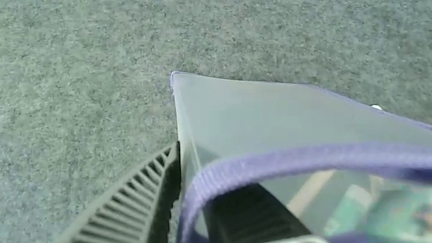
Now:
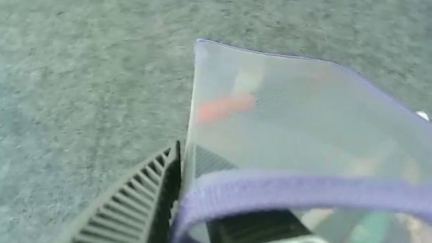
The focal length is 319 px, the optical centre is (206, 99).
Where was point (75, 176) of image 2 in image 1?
[51, 212]
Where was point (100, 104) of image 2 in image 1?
[70, 138]
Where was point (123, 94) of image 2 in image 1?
[92, 125]
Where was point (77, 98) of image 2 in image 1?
[47, 135]
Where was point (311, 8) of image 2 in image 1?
[265, 22]
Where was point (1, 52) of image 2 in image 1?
out of view
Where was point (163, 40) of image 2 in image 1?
[127, 69]
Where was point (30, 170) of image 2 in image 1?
[6, 213]
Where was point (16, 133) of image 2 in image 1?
out of view
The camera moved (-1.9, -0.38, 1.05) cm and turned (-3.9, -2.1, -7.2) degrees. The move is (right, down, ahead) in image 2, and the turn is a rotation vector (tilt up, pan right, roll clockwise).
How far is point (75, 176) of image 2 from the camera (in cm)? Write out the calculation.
Match in image 1: (51, 212)
Lens distortion: small
Without the rotation = (51, 212) rotated by (3.9, 2.1, 7.2) degrees = (57, 168)
Disparity in x = 57 − 75 = -18 px
Pixels from centre = 57 − 206 = -149 px
Depth = (focal length × move right − pixels from centre × move ahead) ÷ disparity = (319 × (-1.9) − (-149) × 1.05) ÷ (-18) = (-606.1 − (-156.45)) ÷ (-18) = -449.65 ÷ (-18) = 25.0 cm
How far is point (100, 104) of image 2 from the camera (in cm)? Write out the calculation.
Match in image 1: (70, 138)
Lens distortion: small
Without the rotation = (70, 138) rotated by (3.9, 2.1, 7.2) degrees = (82, 99)
Disparity in x = 82 − 100 = -18 px
Pixels from centre = 82 − 206 = -124 px
Depth = (focal length × move right − pixels from centre × move ahead) ÷ disparity = (319 × (-1.9) − (-124) × 1.05) ÷ (-18) = (-606.1 − (-130.2)) ÷ (-18) = -475.9 ÷ (-18) = 26.4 cm
